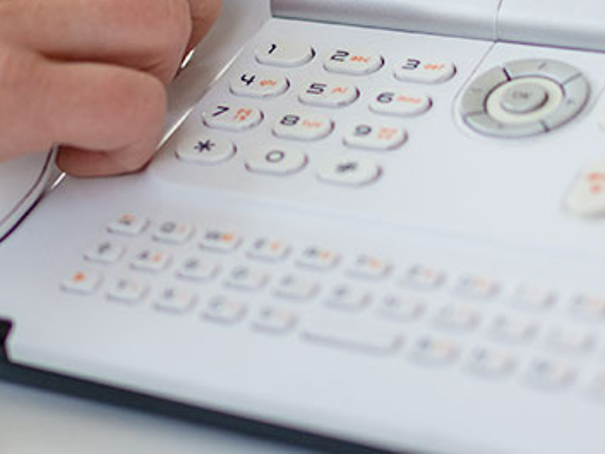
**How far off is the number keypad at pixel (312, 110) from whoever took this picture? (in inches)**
approximately 20.7 in

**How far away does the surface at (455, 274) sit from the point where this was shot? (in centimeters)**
approximately 46.0 cm

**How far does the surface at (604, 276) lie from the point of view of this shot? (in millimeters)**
approximately 451 mm

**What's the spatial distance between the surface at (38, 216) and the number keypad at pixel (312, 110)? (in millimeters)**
approximately 78 mm

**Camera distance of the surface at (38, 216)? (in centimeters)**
approximately 51.8 cm

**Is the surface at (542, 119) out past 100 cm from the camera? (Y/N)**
N

